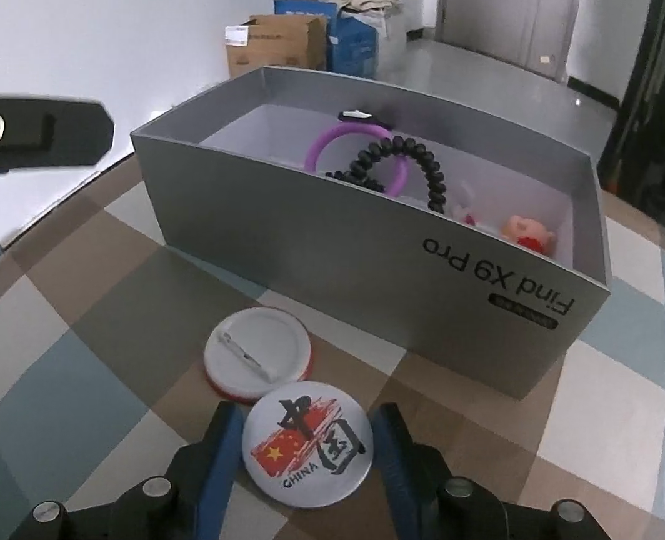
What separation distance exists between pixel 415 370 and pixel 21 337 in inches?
7.06

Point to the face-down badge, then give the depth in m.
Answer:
(253, 351), 0.137 m

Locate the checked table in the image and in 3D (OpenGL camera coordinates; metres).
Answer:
(50, 379), at (-0.118, -0.043, -0.125)

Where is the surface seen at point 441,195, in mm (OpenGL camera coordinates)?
(52, 36, -176)

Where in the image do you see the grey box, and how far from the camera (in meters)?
(362, 254), 0.121 meters

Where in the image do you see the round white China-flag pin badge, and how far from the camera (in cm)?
[307, 449], 10.7 cm

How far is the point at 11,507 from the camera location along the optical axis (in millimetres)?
84

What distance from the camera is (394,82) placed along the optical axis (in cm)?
148.9

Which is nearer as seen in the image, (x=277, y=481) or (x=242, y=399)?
(x=277, y=481)

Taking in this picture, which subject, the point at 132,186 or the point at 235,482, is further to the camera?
the point at 132,186

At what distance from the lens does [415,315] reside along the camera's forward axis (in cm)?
12.8

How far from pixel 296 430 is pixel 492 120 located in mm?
155

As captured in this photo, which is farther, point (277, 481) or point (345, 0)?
point (345, 0)

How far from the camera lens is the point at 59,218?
19.9 centimetres

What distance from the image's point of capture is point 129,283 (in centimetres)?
16.2

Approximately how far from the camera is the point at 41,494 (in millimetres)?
91

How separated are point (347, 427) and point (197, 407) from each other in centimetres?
5.3

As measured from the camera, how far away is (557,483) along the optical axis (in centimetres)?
10.3

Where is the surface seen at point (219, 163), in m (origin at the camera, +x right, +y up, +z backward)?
(-0.038, 0.037, -0.125)

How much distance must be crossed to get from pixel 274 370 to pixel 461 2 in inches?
100.78

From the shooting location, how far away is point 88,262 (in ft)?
0.564
